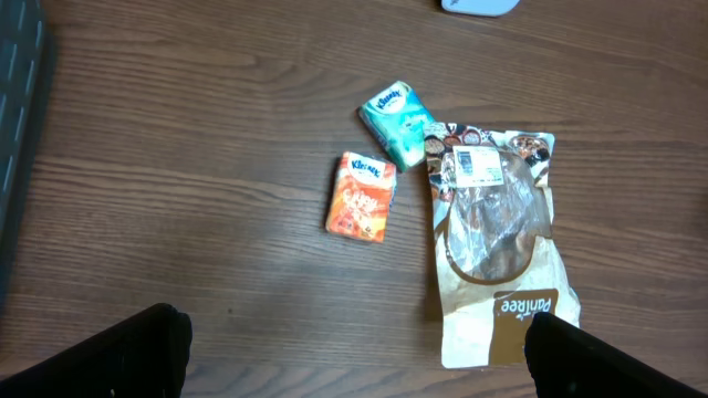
Measured sideways from the fingers, the position of the teal packet at [396, 117] is 38 mm to the right.
The arm's lateral step to align the jaws with the orange packet at [365, 186] is 9 mm to the right.
In the pointing direction, the distance still to close between the jaws and the teal packet at [396, 117] is 267 mm.
For the fingertips to be even with the orange packet at [365, 186], the arm must advance 221 mm.
